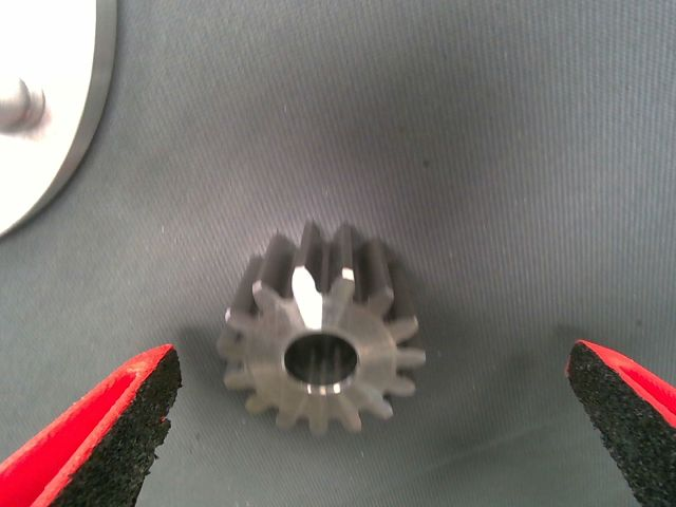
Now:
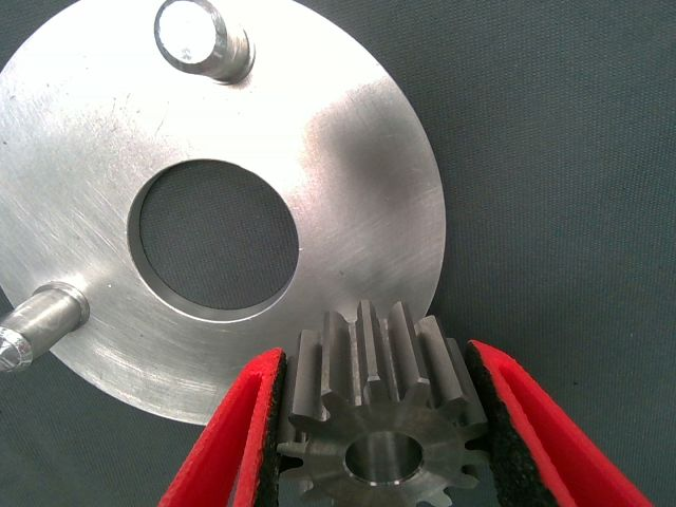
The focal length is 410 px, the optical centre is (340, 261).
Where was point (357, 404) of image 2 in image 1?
moved
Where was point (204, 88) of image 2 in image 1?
out of view
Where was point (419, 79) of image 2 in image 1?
out of view
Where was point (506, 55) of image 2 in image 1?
out of view
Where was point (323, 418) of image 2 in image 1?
moved
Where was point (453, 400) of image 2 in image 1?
on the gripper
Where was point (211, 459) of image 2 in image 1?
on the gripper
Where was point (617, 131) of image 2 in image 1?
out of view
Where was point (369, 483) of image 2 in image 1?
moved
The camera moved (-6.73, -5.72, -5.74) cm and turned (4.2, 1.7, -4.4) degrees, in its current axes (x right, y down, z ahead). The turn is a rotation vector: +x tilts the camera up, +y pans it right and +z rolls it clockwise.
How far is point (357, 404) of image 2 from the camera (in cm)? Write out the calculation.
Match in image 1: it moved, so can't triangulate
Estimated depth ≈ 7.2 cm
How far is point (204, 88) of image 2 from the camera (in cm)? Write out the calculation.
Match in image 1: out of view, so can't triangulate
Estimated depth ≈ 10.6 cm
